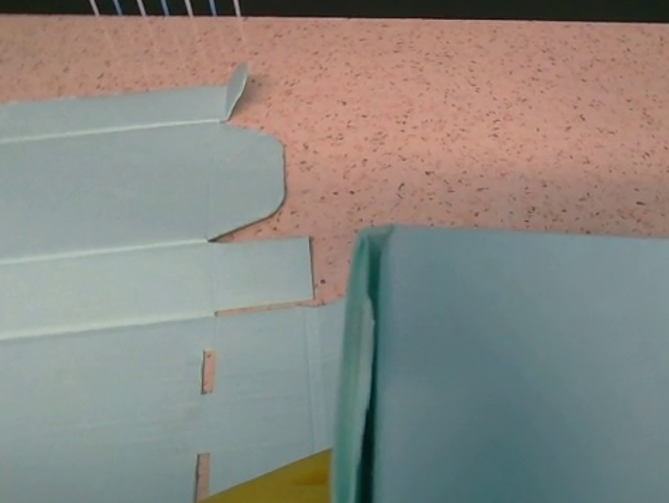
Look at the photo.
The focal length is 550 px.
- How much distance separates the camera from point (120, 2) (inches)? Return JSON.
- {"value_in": 16.8}
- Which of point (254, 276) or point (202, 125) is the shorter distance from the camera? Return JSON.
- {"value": "point (254, 276)"}
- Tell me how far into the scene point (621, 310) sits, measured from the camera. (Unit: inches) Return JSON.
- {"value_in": 2.3}
